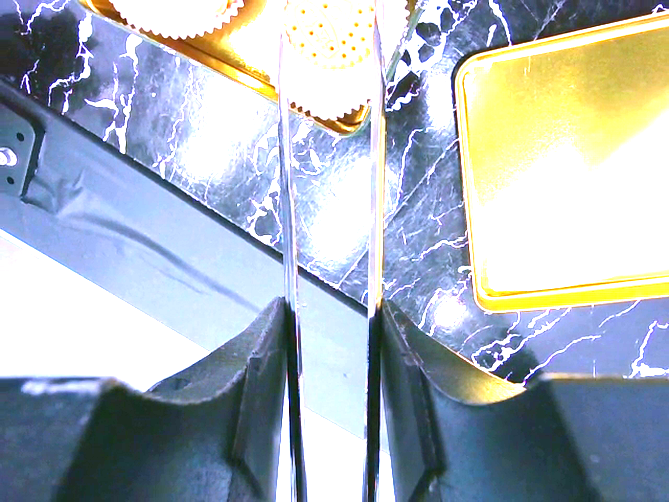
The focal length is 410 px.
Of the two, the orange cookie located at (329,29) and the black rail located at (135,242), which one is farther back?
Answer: Of the pair the orange cookie located at (329,29) and the black rail located at (135,242), the one farther out is the black rail.
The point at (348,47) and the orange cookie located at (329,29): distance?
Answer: The straight-line distance between the point at (348,47) and the orange cookie located at (329,29) is 12 millimeters.
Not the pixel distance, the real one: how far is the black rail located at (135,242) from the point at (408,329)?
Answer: The distance separating the black rail located at (135,242) and the point at (408,329) is roughly 288 millimeters.
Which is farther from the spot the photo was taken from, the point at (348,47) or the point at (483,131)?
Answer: In this photo, of the point at (348,47) and the point at (483,131), the more distant one is the point at (483,131).
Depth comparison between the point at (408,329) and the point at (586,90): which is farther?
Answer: Of the pair the point at (408,329) and the point at (586,90), the one farther out is the point at (586,90).
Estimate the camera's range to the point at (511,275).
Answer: From the lens, the point at (511,275) is about 298 millimeters away.
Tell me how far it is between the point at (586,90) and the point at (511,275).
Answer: The distance separating the point at (586,90) and the point at (511,275) is roughly 128 millimeters.
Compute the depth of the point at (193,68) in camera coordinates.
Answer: In camera coordinates, the point at (193,68) has a depth of 268 millimeters.
